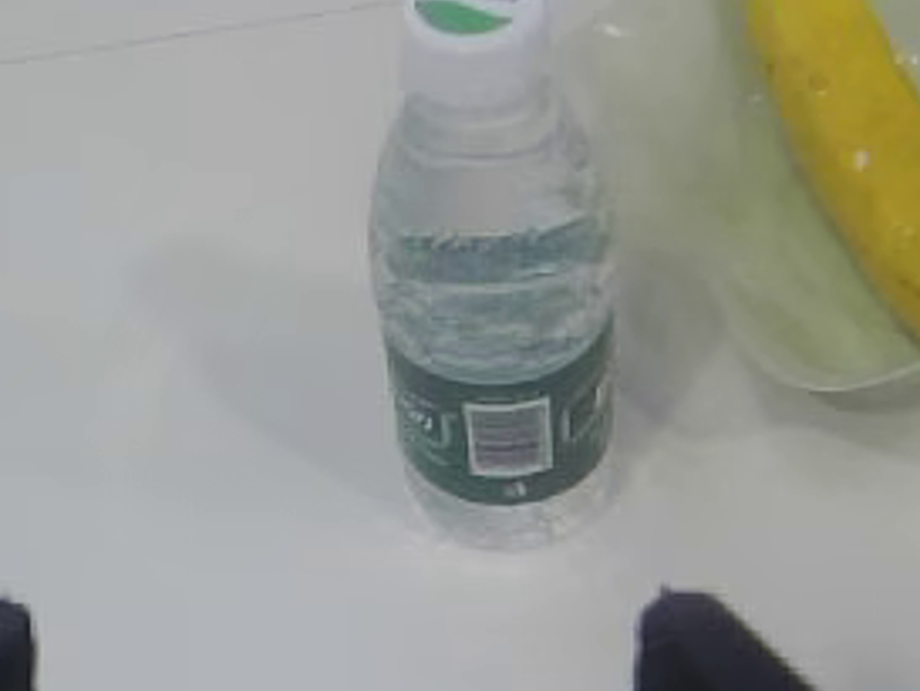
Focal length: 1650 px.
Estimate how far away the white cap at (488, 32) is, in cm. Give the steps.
Real span ≈ 2.8 cm
Edge pixels: (406, 32), (547, 32)
Span in the image = 547 - 406 = 141 px
Distance from the camera = focal length · real span / span in the image = 1650 · 2.8 / 141 = 32.8 cm
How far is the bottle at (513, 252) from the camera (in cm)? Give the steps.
Real span ≈ 5.4 cm
Edge pixels: (372, 252), (608, 252)
Span in the image = 608 - 372 = 236 px
Distance from the camera = focal length · real span / span in the image = 1650 · 5.4 / 236 = 37.8 cm
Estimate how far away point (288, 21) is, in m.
0.61
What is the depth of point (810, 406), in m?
0.47
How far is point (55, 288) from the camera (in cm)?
53.8
